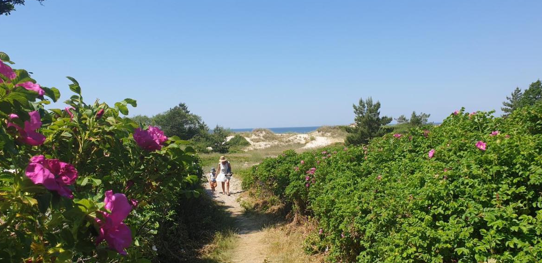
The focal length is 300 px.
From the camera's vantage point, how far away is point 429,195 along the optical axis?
8.34ft

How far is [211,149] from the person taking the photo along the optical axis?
3289cm

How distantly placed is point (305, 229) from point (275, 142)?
42239 millimetres

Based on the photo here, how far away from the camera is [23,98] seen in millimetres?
866

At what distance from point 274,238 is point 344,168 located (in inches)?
83.9

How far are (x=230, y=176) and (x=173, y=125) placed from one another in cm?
2451

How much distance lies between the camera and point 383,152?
448 cm

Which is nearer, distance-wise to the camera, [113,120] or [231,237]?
[113,120]

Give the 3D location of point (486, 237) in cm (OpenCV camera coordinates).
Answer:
(142, 70, 201)

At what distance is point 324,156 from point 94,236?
223 inches

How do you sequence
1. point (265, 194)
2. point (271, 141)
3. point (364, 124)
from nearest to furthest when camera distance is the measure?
point (265, 194) → point (364, 124) → point (271, 141)

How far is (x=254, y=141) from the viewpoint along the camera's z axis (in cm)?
4673

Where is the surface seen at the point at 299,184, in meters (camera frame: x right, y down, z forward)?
(0.55, 1.03, 5.85)

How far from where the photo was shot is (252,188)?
32.4 feet

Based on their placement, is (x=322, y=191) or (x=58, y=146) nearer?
(x=58, y=146)

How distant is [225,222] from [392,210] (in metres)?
5.01

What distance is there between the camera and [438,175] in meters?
2.73

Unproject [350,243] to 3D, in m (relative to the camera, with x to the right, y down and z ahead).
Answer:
(0.95, 1.35, 3.66)

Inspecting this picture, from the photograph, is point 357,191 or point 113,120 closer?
point 113,120

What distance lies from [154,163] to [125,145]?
0.17 metres

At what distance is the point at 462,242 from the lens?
217 cm

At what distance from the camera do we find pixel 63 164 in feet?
2.82

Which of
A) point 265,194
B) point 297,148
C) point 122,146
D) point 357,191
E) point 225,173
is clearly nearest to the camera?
point 122,146
